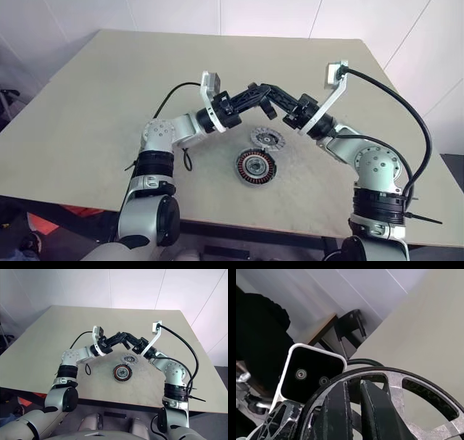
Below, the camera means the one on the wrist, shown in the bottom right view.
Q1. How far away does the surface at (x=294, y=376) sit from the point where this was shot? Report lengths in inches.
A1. about 7.4 inches

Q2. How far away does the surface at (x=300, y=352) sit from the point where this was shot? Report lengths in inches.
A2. about 7.3 inches

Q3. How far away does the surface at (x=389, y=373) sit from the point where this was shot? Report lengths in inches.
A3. about 4.4 inches

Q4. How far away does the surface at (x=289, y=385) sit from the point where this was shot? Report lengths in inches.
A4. about 7.4 inches

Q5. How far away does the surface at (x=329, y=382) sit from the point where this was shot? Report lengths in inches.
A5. about 4.4 inches

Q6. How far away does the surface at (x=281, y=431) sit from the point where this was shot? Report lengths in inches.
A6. about 4.6 inches

